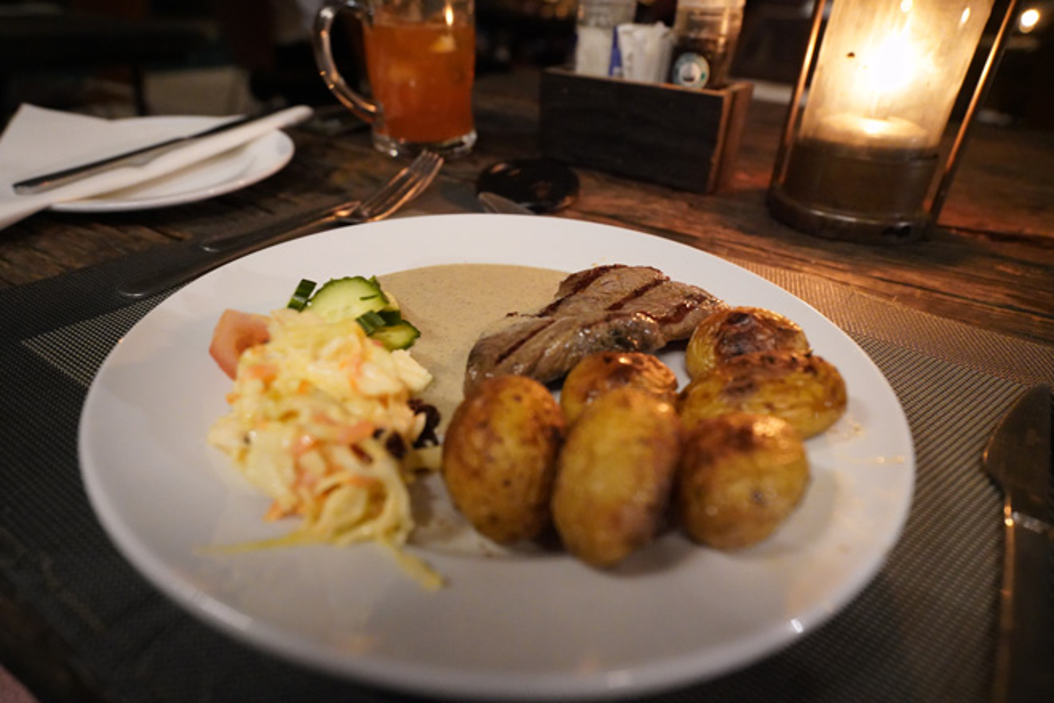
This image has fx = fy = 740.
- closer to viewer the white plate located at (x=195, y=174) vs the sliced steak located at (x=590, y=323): The sliced steak
